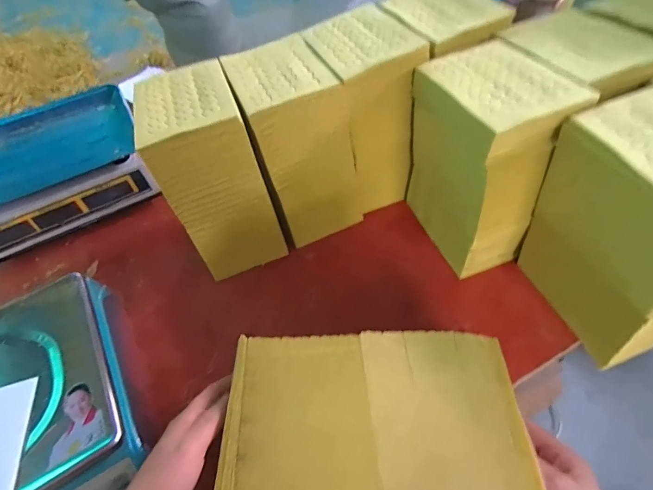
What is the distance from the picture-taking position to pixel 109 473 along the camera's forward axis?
1.132 ft

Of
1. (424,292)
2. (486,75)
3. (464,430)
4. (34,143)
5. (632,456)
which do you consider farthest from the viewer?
(632,456)

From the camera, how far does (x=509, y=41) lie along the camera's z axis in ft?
1.491

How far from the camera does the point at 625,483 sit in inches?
41.20

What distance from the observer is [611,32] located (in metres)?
0.427

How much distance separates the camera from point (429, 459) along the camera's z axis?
0.296 m

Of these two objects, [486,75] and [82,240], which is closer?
[486,75]

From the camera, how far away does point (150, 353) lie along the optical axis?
472mm

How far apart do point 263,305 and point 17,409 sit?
0.280 meters

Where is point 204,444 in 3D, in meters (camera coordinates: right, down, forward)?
(-0.108, 0.176, 0.323)

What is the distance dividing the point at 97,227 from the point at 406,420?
0.588 meters

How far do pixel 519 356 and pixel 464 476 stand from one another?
0.683 feet

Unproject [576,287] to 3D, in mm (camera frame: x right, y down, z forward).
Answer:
(290, 50, 425)

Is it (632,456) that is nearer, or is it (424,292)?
(424,292)

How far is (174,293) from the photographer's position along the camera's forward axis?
533 millimetres

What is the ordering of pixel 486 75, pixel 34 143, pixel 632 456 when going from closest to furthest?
pixel 486 75 → pixel 34 143 → pixel 632 456

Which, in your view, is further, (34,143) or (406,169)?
(34,143)

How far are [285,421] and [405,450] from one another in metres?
0.107

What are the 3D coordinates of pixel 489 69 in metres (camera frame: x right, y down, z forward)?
(0.188, -0.202, 0.420)

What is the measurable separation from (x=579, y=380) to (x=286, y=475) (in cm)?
122.5

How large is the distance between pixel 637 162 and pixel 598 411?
1.157 metres

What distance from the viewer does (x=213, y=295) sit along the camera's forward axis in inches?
20.99

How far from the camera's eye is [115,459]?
345mm
